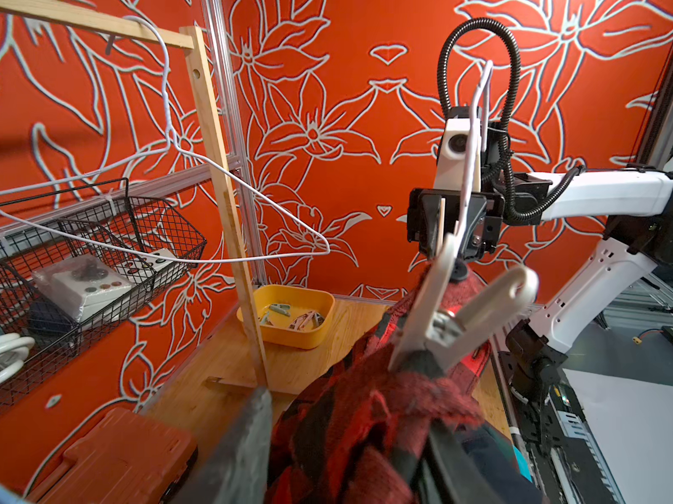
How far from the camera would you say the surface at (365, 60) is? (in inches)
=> approx. 26.5 inches
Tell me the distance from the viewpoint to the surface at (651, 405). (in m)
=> approx. 0.542 metres
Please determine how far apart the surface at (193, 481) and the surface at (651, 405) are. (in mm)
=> approx. 840 millimetres
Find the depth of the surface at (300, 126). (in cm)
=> approx. 78.3 centimetres
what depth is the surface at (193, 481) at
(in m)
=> approx. 0.063 metres
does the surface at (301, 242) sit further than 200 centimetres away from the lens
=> no
